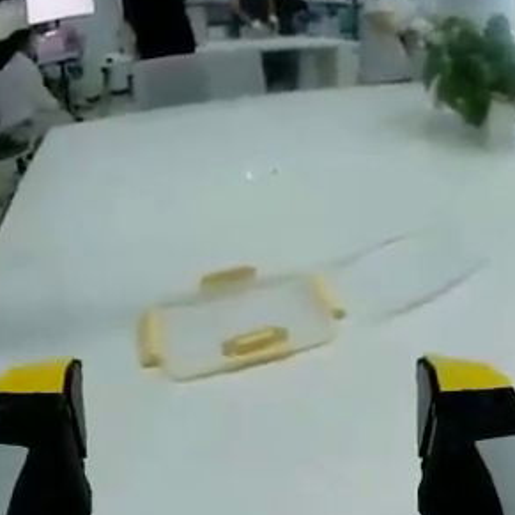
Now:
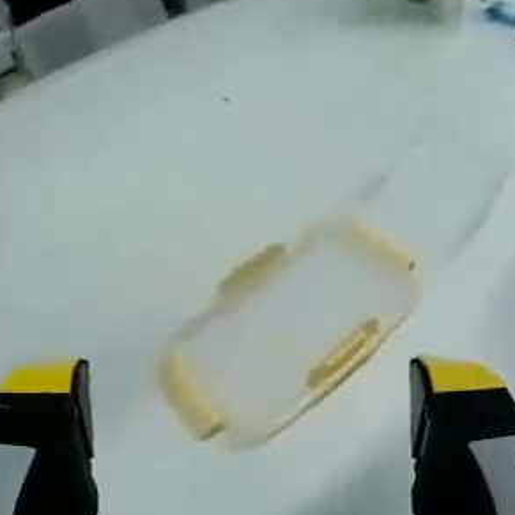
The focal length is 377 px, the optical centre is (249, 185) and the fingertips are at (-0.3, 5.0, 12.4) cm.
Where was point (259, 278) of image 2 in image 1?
[231, 287]
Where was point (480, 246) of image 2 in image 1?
[408, 321]
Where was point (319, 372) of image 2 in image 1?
[231, 345]
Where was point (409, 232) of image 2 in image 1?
[356, 294]
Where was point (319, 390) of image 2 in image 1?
[233, 361]
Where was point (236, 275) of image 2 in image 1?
[214, 276]
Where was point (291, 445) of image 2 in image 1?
[196, 389]
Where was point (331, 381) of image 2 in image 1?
[241, 358]
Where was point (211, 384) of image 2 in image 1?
[167, 336]
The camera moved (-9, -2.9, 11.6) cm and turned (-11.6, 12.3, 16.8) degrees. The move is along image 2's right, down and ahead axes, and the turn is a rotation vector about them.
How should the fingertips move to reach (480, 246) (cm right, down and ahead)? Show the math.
In image 1: (408, 321)
Lens distortion: too large to triangulate
Estimated depth ~ 27.4 cm
Right of the camera ~ 19.7 cm
Down from the camera ~ 5.2 cm
From the fingertips = (right, down, depth) - fingertips = (19.7, 5.2, 27.4) - (-0.3, 5.0, 12.4) = (20.0, 0.2, 15.0) cm
Would the fingertips close on that exact spot? no
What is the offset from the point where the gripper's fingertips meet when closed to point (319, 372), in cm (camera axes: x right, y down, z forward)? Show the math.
In image 1: (231, 345)
Lens distortion: large, but it has little effect on this depth
With the camera's turn undone = (231, 345) rotated by (11.6, -12.3, -16.8) degrees = (187, 274)
Shift in x = 187 - 319 = -132 px
Pixels from centre = 187 - 249 = -62 px
Depth = (focal length * move right - pixels from centre * move ahead) / shift = (377 * (-9) - (-62) * 11.6) / (-132) = (-3393 - (-719.2)) / (-132) = -2673.8 / (-132) = 20.3 cm
Right of the camera ~ 4.2 cm
Down from the camera ~ 11.2 cm
From the fingertips = (right, down, depth) - fingertips = (4.2, 11.2, 20.3) - (-0.3, 5.0, 12.4) = (4.5, 6.2, 7.9) cm
Would the fingertips close on that exact spot? no
